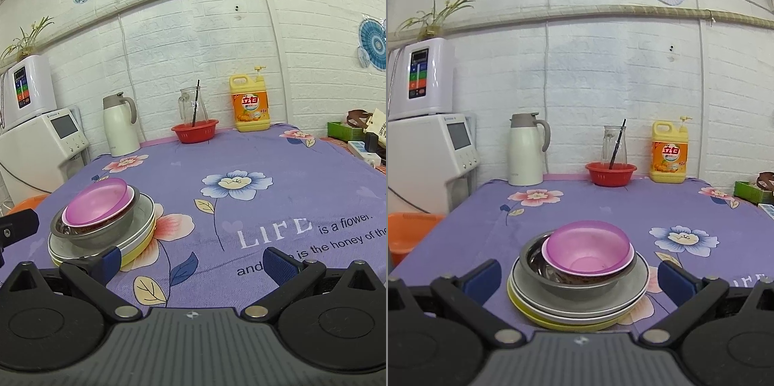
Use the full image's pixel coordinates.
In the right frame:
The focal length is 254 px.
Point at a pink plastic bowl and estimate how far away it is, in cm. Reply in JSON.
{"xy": [588, 247], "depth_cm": 33.3}
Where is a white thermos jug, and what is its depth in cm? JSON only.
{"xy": [525, 152], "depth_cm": 84.1}
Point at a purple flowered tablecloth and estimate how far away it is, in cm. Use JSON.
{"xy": [644, 210], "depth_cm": 63.9}
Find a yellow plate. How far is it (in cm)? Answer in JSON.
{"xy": [540, 320], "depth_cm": 24.9}
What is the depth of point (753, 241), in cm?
44.5
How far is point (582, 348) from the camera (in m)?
0.06
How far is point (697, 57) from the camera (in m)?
0.89
